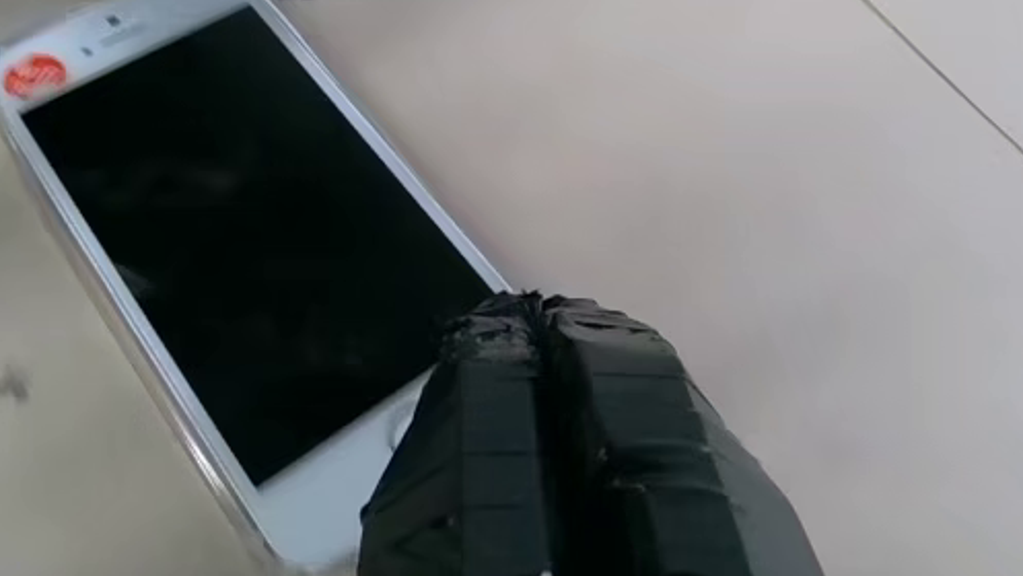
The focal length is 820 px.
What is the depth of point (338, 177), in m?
0.16
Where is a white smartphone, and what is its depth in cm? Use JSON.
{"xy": [280, 356], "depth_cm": 14.0}
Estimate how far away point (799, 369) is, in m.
0.15
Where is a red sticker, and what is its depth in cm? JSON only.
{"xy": [42, 70], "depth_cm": 15.8}
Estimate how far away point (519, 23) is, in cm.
17.6
